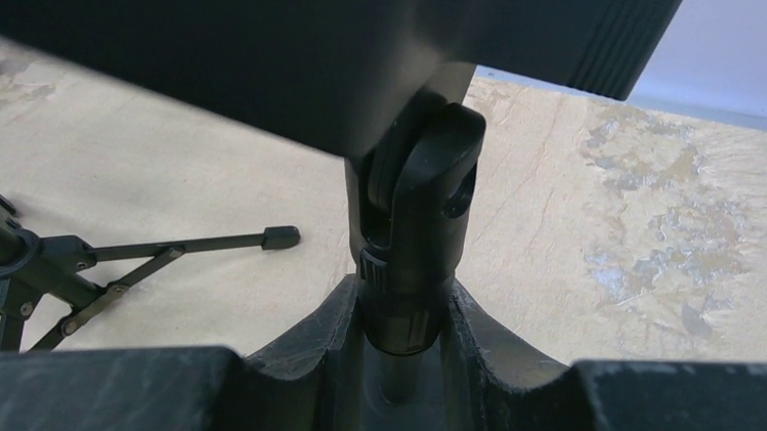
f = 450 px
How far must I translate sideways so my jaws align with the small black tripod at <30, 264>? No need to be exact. Left 16 cm
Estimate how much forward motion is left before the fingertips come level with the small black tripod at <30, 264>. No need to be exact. 3 cm
